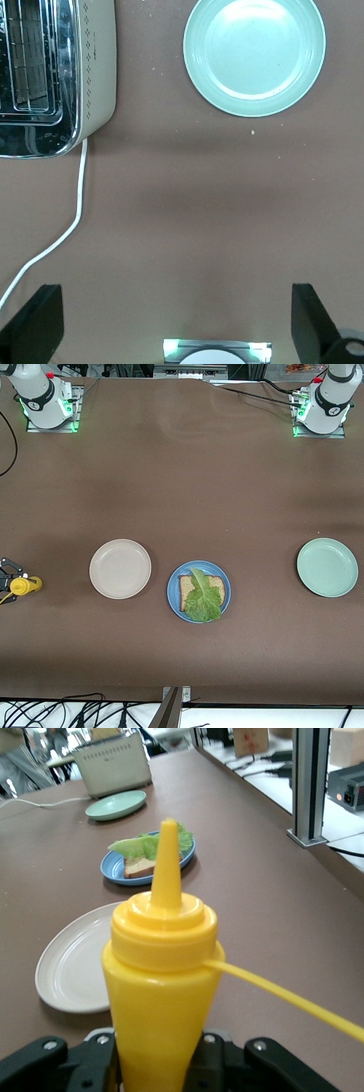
Given the gripper's current pointing direction, how far ahead of the fingertips is the toaster seen at column 31, row 32?
[a] 27.6 centimetres
[b] 19.4 centimetres
[a]

distance left right from fingers to the toaster seen at column 31, row 32?
[a] left by 18.0 centimetres
[b] right by 18.0 centimetres
[a]

